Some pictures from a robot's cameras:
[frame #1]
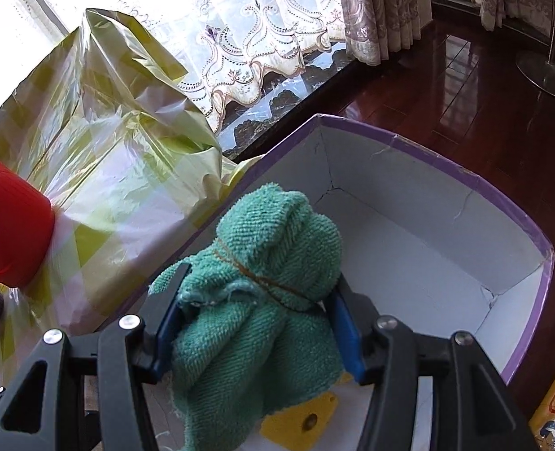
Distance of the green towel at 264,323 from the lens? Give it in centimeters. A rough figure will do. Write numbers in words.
nine centimetres
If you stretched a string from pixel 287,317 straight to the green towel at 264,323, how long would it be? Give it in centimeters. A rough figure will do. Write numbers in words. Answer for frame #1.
one centimetre
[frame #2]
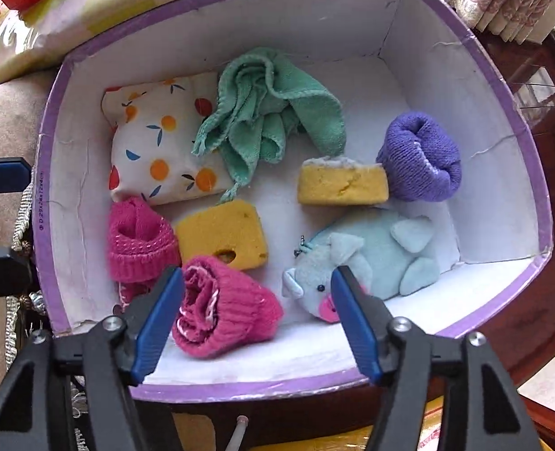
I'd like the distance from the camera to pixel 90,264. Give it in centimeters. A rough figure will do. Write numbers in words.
seventeen centimetres
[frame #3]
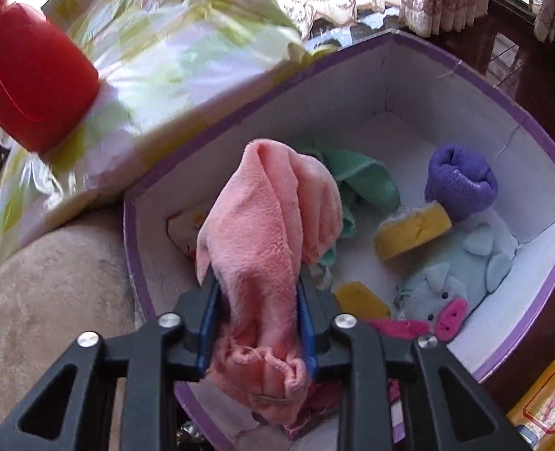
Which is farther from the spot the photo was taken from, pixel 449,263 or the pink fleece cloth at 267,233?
pixel 449,263
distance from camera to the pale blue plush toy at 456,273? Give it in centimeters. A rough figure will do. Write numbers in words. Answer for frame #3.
twenty centimetres
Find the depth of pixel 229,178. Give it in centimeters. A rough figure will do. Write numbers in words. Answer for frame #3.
twenty-six centimetres
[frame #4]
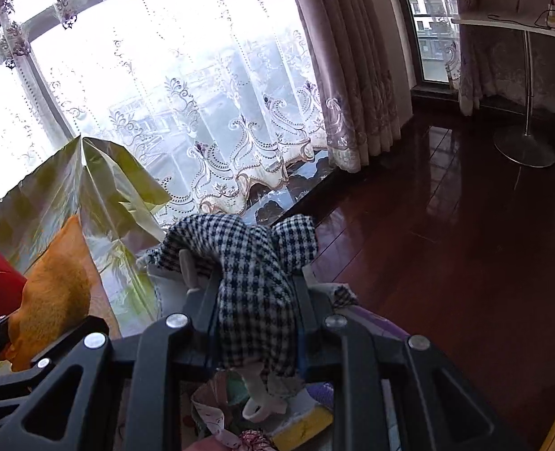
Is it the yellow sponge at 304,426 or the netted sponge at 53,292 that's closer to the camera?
the netted sponge
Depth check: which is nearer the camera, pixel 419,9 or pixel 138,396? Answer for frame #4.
pixel 138,396
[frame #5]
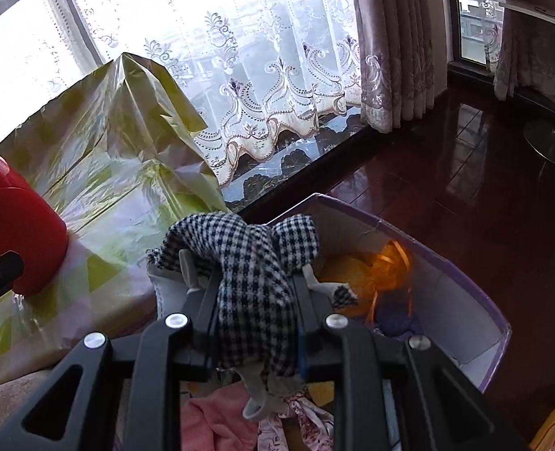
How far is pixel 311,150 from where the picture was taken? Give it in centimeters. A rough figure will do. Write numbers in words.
one hundred eighteen centimetres
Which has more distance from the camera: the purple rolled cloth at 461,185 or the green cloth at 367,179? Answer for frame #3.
the green cloth
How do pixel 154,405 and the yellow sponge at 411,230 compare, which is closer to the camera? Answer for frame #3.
pixel 154,405
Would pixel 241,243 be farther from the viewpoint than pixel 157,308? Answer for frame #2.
yes
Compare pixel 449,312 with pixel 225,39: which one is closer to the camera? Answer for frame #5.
pixel 449,312
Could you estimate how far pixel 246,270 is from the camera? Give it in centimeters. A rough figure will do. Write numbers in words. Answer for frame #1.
nine centimetres
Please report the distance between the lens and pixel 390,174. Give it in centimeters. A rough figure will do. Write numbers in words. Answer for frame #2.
nineteen centimetres
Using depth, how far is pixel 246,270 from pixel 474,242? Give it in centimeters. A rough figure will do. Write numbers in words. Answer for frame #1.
twenty-one centimetres
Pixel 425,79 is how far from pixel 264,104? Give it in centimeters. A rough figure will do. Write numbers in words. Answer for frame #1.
seventy-four centimetres
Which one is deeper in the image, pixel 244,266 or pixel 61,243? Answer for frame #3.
pixel 61,243
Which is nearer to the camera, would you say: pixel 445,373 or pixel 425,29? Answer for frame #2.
pixel 445,373
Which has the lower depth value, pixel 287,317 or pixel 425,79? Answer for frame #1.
pixel 287,317
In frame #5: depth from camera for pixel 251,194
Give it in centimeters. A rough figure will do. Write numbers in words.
one hundred eight centimetres
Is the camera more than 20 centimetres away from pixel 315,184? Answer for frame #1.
yes
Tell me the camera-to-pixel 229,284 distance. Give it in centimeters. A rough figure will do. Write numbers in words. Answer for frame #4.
nine centimetres
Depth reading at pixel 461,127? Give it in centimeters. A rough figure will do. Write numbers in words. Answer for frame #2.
eighteen centimetres
